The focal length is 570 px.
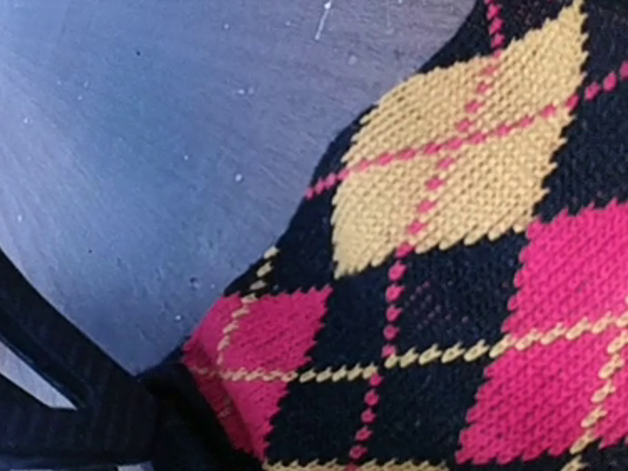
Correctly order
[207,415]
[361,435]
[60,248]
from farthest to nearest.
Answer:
[60,248] → [207,415] → [361,435]

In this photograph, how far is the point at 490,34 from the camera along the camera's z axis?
3.31 inches

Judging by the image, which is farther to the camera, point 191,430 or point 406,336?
point 191,430

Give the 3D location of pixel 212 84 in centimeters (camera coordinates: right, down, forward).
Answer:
(-2.6, -3.9, 14.1)

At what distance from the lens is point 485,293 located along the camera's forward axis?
0.076 metres

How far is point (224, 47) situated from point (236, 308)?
0.233ft

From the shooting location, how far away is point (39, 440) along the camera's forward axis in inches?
3.30

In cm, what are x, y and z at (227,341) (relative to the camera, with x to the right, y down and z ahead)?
(-1.6, 2.0, 10.7)

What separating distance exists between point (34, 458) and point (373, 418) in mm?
57

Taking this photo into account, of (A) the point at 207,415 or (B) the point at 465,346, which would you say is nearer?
(B) the point at 465,346

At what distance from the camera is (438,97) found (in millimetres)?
86

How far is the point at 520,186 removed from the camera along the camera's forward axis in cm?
7.4

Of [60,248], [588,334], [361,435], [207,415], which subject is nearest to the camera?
[588,334]

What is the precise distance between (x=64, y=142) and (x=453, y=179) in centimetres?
16.2

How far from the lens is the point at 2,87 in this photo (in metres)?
0.268

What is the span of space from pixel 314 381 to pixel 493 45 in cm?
6.2

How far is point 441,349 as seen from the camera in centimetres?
7.9

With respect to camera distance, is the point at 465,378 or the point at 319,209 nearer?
the point at 465,378

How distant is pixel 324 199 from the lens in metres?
0.096

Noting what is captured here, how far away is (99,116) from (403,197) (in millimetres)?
132

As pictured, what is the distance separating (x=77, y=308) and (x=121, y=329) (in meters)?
0.028

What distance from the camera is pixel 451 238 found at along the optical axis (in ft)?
0.261

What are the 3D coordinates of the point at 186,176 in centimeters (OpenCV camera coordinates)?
(-3.2, -1.5, 14.0)
